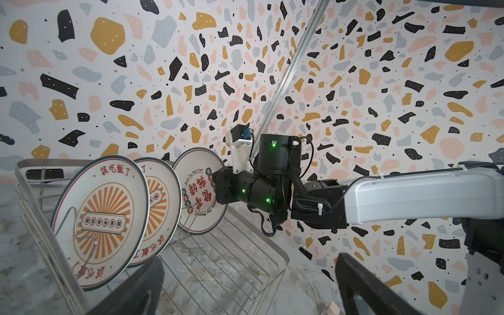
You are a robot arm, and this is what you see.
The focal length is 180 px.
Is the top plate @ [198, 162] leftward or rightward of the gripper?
Left.
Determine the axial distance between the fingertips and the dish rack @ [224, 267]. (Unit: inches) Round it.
Looks like 9 in.
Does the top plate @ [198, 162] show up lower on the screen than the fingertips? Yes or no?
No.
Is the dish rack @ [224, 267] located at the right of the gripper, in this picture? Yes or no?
No
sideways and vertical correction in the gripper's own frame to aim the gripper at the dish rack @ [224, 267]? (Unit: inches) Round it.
You'd move 2 in to the left and 12 in down.
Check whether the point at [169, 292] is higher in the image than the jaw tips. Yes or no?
No.
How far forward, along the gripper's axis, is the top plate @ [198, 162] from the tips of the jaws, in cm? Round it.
35 cm or so.
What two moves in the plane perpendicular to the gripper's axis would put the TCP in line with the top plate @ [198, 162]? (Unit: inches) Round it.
The in-plane displacement from the gripper axis to the top plate @ [198, 162] amounts to 5 in to the left and 4 in down.
